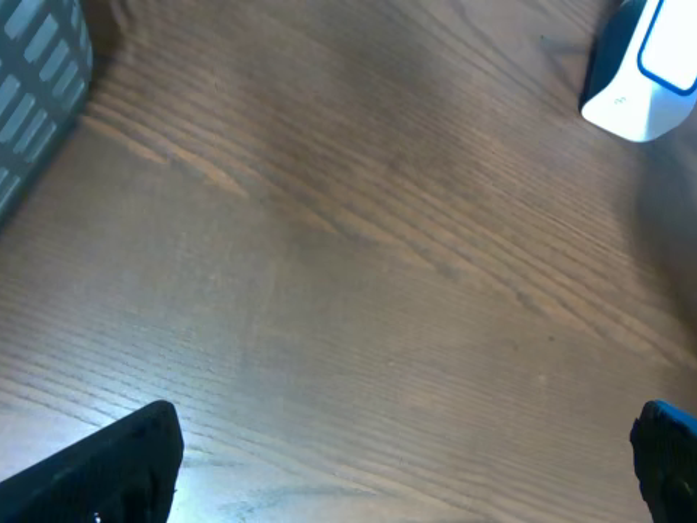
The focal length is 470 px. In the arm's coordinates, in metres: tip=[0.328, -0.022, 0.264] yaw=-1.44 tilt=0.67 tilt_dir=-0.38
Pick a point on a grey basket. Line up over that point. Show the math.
Grey basket: pixel (13, 50)
Spot straight below the gripper: (268, 346)
Offset right in the picture ≈ -0.124 m
Offset up in the picture ≈ 0.134 m
Picture right, in the arm's axes = (cos(yaw), sin(yaw)) = (cos(-1.44), sin(-1.44)) = (0.130, -0.991)
Picture up, in the arm's axes = (-sin(yaw), cos(yaw)) = (0.991, 0.130)
Move = offset right * picture right + offset up * picture up = -0.124 * (0.130, -0.991) + 0.134 * (0.991, 0.130) = (0.117, 0.140) m
Target = tip + move = (0.328, -0.022) + (0.117, 0.140) = (0.445, 0.118) m
Length of the move = sqrt(0.117^2 + 0.140^2) = 0.182 m
Lined up before moving (within 0.02 m)? 0.182 >= 0.02, so no
